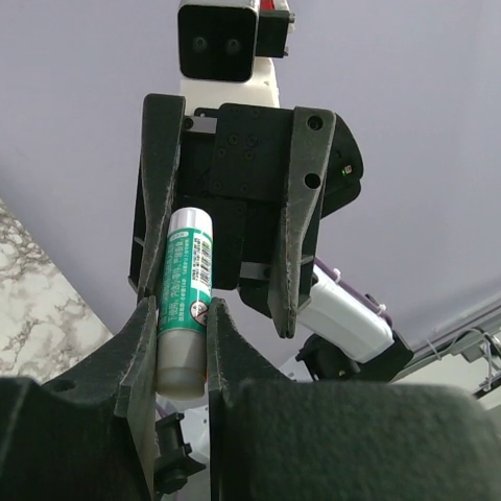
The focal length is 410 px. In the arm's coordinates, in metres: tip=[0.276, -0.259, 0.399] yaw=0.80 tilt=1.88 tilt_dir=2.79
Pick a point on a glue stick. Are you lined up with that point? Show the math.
Glue stick: pixel (187, 266)
Going straight down, the gripper lands at: (185, 307)
Gap right in the image ≈ -0.010 m
Gap up in the image ≈ 0.009 m
Image right, in the arm's axes = (cos(yaw), sin(yaw)) = (cos(0.80), sin(0.80)) = (0.697, 0.717)
Image up, in the arm's axes = (-sin(yaw), cos(yaw)) = (-0.717, 0.697)
Move = gap right × image right + gap up × image up = -0.010 × (0.697, 0.717) + 0.009 × (-0.717, 0.697) = (-0.013, -0.001) m
New position = tip + move = (0.276, -0.259) + (-0.013, -0.001) = (0.263, -0.260) m
Distance to move = √((-0.013)² + (-0.001)²) = 0.013 m
Lined up (within 0.02 m)? 0.013 < 0.02, so yes
